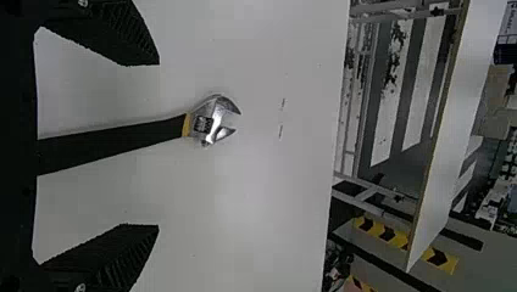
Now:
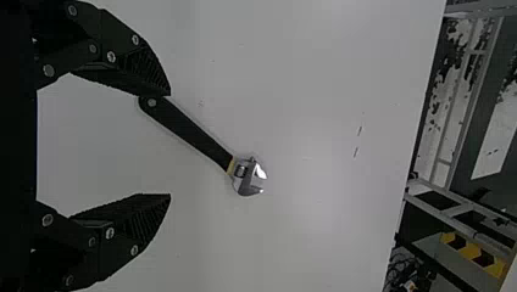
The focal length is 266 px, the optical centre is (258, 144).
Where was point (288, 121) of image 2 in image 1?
[191, 87]
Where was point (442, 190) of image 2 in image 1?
[351, 178]
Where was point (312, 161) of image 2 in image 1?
[231, 144]
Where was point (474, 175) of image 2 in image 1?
[372, 163]
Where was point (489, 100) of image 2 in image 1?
[376, 96]
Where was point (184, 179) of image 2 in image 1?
hidden
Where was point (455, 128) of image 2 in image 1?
[354, 122]
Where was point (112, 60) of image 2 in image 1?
moved
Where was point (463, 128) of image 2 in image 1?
[361, 121]
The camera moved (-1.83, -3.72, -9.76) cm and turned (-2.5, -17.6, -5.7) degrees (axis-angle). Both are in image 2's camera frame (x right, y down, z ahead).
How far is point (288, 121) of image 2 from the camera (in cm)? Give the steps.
Same point in image 1: (191, 87)
Lens distortion: small
Without the rotation = (191, 87) rotated by (2.5, 17.6, 5.7) degrees = (280, 74)
Shift in y = 74 - 121 = -47 px
Pixels from centre = 74 - 144 = -70 px
Depth = (focal length × move down - pixels from centre × move ahead) / shift = (266 × (-3.72) - (-70) × (-9.76)) / (-47) = (-989.52 - 683.2) / (-47) = -1672.72 / (-47) = 35.6 cm
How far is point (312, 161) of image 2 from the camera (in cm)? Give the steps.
Same point in image 1: (231, 144)
Lens distortion: small
Without the rotation = (231, 144) rotated by (2.5, 17.6, 5.7) degrees = (314, 134)
Shift in y = 134 - 161 = -27 px
Pixels from centre = 134 - 144 = -10 px
Depth = (focal length × move down - pixels from centre × move ahead) / shift = (266 × (-3.72) - (-10) × (-9.76)) / (-27) = (-989.52 - 97.6) / (-27) = -1087.12 / (-27) = 40.3 cm
